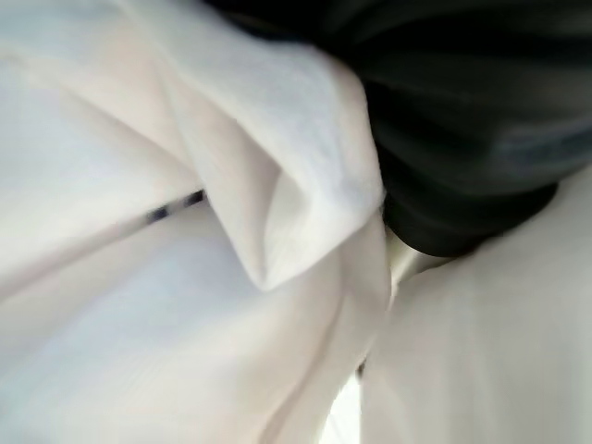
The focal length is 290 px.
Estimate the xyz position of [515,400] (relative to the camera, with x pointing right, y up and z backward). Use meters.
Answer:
(0.046, -0.035, -0.062)

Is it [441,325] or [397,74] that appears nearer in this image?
[397,74]

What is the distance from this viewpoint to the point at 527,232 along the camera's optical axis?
2.60 inches

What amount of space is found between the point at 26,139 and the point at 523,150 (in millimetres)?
101

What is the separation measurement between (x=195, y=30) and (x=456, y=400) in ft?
0.341

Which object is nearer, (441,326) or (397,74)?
(397,74)

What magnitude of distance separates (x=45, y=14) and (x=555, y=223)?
0.387 ft

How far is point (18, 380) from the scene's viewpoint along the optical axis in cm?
6.7

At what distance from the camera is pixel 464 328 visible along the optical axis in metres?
0.074

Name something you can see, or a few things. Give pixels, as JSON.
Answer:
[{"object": "white garment", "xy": [177, 277]}]

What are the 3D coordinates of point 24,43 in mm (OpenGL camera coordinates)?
(-60, 42, -61)

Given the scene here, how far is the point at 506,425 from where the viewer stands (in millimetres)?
64

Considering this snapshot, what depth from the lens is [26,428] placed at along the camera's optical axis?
65mm

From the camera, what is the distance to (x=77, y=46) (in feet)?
0.206

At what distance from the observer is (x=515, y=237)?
68 millimetres

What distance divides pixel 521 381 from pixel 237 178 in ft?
0.251

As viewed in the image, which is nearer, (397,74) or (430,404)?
(397,74)

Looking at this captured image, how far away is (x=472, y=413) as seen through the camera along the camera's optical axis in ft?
0.232
